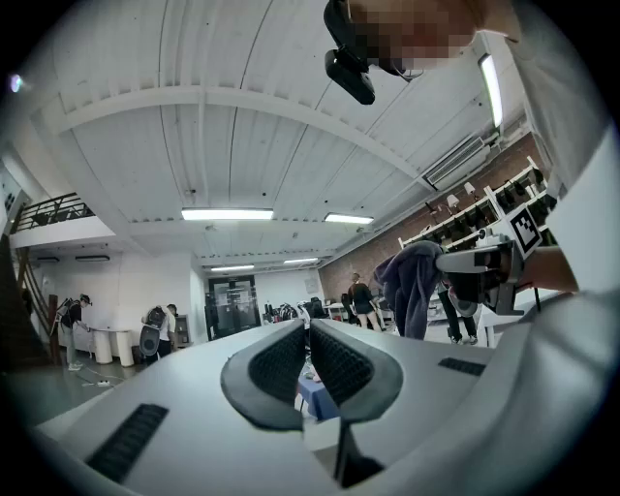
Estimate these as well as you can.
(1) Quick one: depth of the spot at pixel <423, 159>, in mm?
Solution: 1839 mm
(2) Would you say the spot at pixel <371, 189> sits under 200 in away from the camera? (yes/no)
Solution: yes
